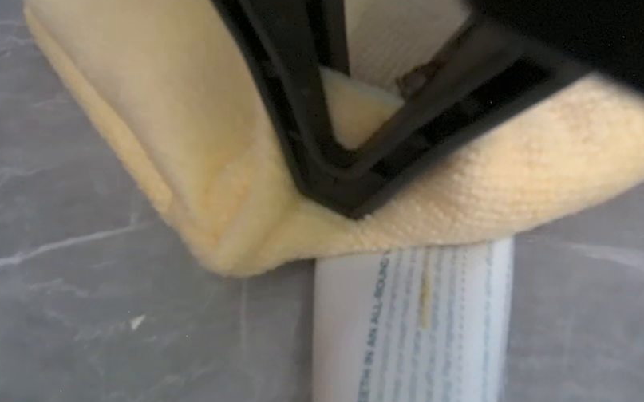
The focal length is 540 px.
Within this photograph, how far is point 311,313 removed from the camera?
11.6 cm

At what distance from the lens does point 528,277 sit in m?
0.11

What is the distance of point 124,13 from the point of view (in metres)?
0.12

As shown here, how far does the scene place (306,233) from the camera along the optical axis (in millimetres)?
108

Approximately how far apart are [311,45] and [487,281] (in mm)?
51

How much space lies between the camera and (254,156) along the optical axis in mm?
109

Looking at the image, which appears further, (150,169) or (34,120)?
(34,120)

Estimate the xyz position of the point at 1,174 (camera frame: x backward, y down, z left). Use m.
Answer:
(-0.144, -0.006, 0.077)

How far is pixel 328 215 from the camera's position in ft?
0.36

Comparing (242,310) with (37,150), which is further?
(37,150)

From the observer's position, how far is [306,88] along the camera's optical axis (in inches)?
3.47

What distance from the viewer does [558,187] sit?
0.297 feet

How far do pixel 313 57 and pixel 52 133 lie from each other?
0.09 metres

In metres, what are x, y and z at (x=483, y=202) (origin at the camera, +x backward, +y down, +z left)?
(-0.093, 0.000, -0.029)

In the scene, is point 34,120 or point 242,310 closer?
point 242,310

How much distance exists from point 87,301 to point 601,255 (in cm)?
11.3

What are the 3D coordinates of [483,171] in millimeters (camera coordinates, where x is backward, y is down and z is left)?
(-91, -5, -29)

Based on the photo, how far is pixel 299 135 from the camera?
3.84 inches

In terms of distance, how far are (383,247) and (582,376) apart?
47mm

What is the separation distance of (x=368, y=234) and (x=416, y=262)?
0.037 ft
